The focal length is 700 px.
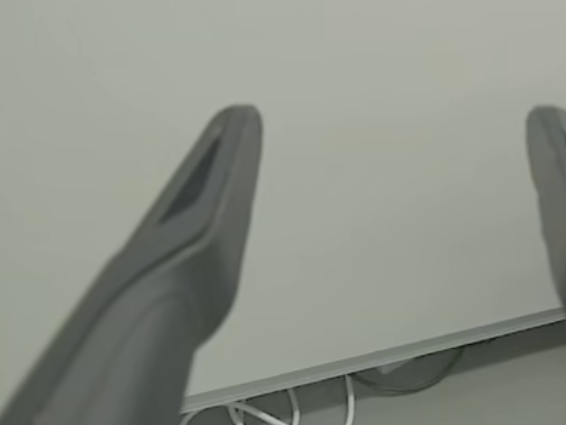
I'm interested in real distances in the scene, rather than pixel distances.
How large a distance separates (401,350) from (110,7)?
0.49 meters

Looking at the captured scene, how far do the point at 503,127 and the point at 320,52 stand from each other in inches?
8.74

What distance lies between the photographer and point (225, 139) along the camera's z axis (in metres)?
0.10

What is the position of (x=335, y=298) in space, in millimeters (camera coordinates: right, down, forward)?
(59, 90, 773)

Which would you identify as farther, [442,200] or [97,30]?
[442,200]

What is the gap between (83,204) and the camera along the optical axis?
66.8 centimetres

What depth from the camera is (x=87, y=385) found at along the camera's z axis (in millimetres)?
74

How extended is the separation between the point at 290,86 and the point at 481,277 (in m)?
0.33

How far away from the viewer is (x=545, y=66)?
689 millimetres

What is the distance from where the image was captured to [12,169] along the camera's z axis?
2.103ft

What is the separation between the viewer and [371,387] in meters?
0.88

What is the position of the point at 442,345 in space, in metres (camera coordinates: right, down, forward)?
(0.188, 0.156, 0.836)

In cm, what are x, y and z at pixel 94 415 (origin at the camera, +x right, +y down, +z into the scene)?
(-1.7, 1.8, 7.2)

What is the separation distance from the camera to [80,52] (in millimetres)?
602

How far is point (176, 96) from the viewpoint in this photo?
635mm

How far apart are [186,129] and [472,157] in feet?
0.97

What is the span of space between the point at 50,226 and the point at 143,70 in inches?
6.44

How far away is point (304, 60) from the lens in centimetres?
64.0

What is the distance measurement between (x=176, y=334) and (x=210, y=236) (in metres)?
0.01
